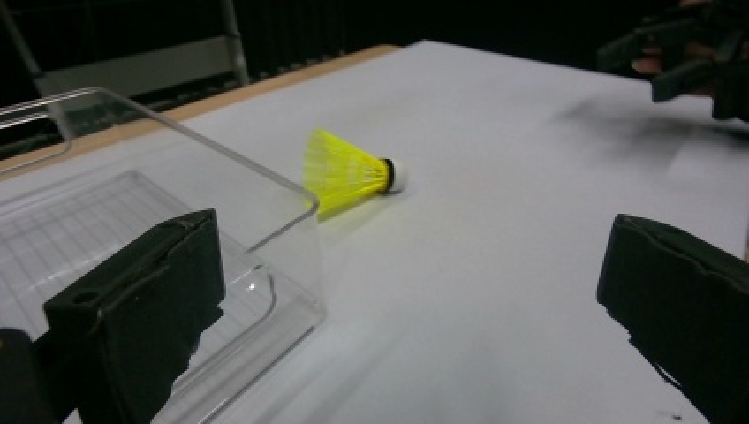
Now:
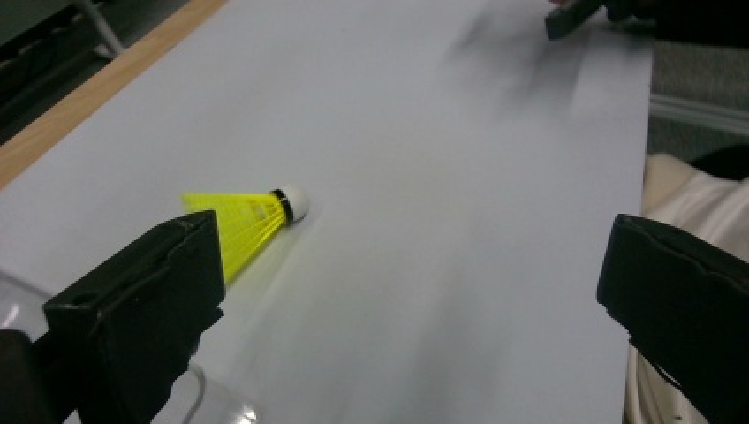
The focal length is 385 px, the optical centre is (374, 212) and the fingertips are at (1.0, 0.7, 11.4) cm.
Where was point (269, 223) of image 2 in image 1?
[372, 184]
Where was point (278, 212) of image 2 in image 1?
[382, 179]
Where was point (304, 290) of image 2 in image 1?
[387, 240]
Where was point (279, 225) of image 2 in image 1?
[378, 189]
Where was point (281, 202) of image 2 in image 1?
[388, 169]
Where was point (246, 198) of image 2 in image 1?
[363, 155]
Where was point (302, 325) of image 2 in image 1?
[380, 263]
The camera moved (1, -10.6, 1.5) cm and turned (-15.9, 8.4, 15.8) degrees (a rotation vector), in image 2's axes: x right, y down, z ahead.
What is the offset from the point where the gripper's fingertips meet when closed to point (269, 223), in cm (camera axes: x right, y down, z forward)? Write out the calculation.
In image 1: (372, 184)
Lens distortion: small
With the camera's turn undone = (372, 184) rotated by (15.9, -8.4, -15.8) degrees = (290, 81)
Shift in y = 81 - 223 = -142 px
Pixels from centre = 81 - 212 = -131 px
Depth = (focal length * move down - pixels from centre * move ahead) / shift = (385 * (-10.6) - (-131) * 1.5) / (-142) = (-4081 - (-196.5)) / (-142) = -3884.5 / (-142) = 27.4 cm
Right of the camera = (x - centre x) * depth / focal length = (269 - 374) * 27.4 / 385 = -7.5 cm
Down from the camera = (y - centre y) * depth / focal length = (223 - 212) * 27.4 / 385 = 0.8 cm
From the fingertips = (right, down, depth) - fingertips = (-7.5, 0.8, 27.4) - (1.0, 0.7, 11.4) = (-8.5, 0.1, 16.0) cm
Between the fingers? no
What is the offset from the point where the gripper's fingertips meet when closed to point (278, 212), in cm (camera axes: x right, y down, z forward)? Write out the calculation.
In image 1: (382, 179)
Lens distortion: small
With the camera's turn undone = (382, 179) rotated by (15.9, -8.4, -15.8) degrees = (299, 73)
Shift in y = 73 - 212 = -139 px
Pixels from centre = 73 - 212 = -139 px
Depth = (focal length * move down - pixels from centre * move ahead) / shift = (385 * (-10.6) - (-139) * 1.5) / (-139) = (-4081 - (-208.5)) / (-139) = -3872.5 / (-139) = 27.9 cm
Right of the camera = (x - centre x) * depth / focal length = (278 - 374) * 27.9 / 385 = -7.0 cm
Down from the camera = (y - centre y) * depth / focal length = (212 - 212) * 27.9 / 385 = 0.0 cm
From the fingertips = (right, down, depth) - fingertips = (-7.0, 0.0, 27.9) - (1.0, 0.7, 11.4) = (-8.0, -0.7, 16.5) cm
Between the fingers? no
